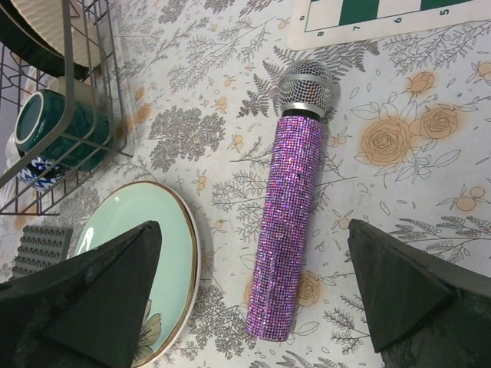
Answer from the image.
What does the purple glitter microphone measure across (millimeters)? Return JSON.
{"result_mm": 39}
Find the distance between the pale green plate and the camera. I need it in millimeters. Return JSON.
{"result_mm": 351}
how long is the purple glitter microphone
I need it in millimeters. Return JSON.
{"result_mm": 230}
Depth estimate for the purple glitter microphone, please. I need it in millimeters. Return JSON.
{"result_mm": 265}
